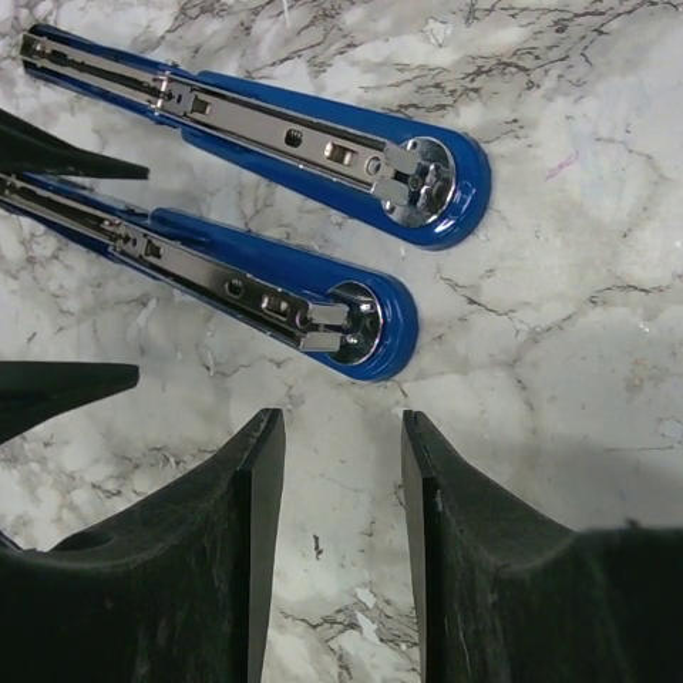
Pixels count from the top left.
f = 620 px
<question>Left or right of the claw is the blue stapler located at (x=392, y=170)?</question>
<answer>Right</answer>
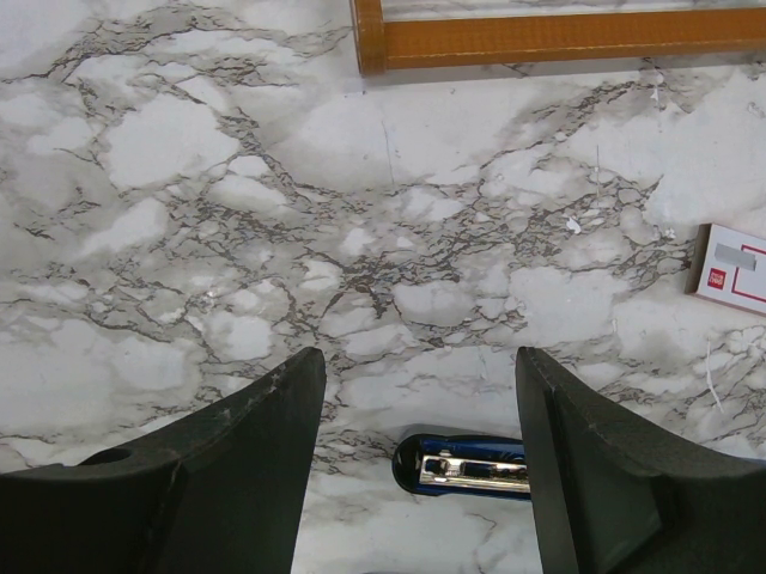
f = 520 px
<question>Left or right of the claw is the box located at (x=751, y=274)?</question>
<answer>Right</answer>
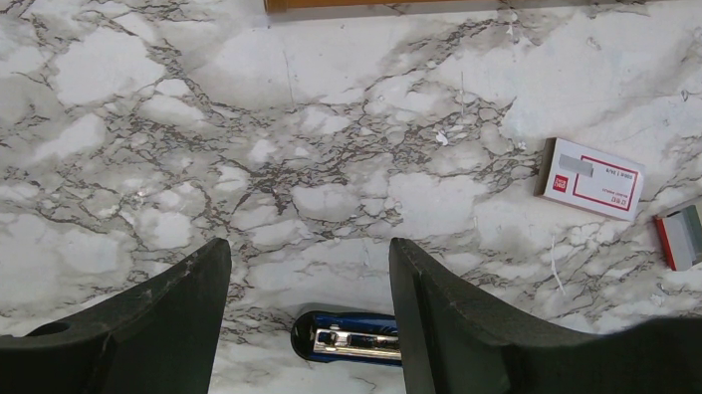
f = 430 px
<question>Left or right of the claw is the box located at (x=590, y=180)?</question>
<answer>Right</answer>
